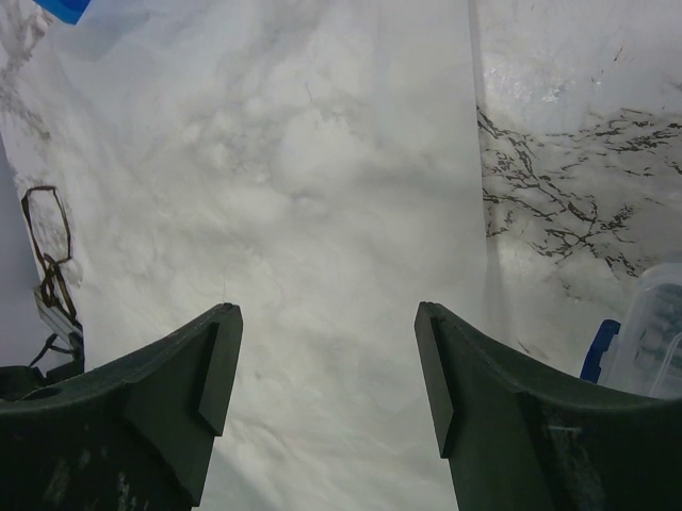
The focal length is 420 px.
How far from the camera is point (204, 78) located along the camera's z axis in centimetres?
29.3

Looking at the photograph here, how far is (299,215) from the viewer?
0.877 ft

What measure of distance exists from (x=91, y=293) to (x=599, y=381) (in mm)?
641

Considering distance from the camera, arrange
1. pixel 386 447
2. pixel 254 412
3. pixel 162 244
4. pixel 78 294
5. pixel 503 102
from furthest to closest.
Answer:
1. pixel 78 294
2. pixel 162 244
3. pixel 254 412
4. pixel 386 447
5. pixel 503 102

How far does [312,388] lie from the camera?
0.309 metres

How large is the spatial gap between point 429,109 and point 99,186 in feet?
1.375

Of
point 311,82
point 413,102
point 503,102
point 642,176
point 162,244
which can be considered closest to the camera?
point 642,176

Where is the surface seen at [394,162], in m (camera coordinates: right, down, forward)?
(0.026, -0.049, 0.212)

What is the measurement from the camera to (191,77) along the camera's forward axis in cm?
30.3

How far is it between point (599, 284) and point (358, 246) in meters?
0.123

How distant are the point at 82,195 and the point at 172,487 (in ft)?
1.713

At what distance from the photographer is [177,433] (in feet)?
0.312

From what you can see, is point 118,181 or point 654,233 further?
point 118,181

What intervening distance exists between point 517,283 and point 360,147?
0.105 m

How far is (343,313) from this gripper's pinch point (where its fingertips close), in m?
0.118

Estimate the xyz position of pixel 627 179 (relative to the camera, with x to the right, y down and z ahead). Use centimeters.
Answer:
(10.3, -2.9, 15.1)

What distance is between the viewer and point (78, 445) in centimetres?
6.1

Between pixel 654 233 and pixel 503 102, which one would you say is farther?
pixel 503 102

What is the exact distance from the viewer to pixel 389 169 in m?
0.215

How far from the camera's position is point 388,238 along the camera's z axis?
0.227 metres

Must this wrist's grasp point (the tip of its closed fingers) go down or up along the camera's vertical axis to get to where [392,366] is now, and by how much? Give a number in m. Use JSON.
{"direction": "down", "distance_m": 0.046}

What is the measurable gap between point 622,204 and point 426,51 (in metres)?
0.104

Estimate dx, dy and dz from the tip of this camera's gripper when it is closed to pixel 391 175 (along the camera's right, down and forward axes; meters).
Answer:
(0.030, -0.062, 0.066)

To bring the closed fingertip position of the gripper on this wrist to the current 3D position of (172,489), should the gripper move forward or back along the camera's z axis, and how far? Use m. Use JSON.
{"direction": "back", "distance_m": 0.057}

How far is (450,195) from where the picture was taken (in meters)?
0.198

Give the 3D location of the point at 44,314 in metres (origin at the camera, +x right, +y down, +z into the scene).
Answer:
(-0.598, 0.112, 0.821)

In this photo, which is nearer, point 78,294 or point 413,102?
point 413,102
